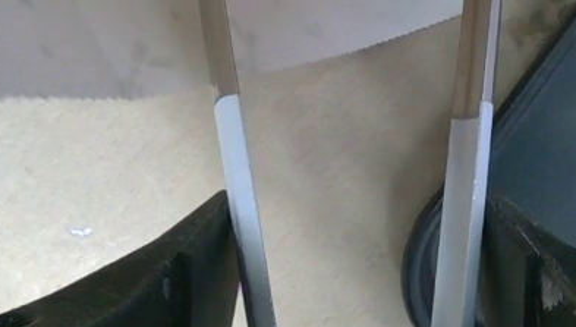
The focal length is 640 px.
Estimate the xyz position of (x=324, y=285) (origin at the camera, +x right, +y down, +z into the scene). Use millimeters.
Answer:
(14, 43, 226)

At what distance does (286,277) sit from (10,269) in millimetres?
89

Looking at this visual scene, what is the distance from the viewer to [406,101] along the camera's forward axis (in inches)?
8.50

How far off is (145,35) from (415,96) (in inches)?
3.58

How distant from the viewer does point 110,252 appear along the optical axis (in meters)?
0.218

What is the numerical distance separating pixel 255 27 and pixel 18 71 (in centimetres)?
7.4

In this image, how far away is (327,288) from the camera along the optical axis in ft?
0.744

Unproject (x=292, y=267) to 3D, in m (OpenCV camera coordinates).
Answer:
(0.002, 0.036, 0.224)

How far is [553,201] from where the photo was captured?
8.91 inches

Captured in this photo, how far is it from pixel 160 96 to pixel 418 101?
0.283ft

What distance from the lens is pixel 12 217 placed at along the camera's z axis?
21.3 cm

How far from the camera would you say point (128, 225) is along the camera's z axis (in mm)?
217

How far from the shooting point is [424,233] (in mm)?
211

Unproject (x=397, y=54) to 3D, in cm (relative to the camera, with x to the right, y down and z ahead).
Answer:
(3.8, -3.7, 21.3)

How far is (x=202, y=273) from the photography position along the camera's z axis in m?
0.113

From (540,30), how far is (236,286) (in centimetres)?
14.3

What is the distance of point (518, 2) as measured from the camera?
21.1cm
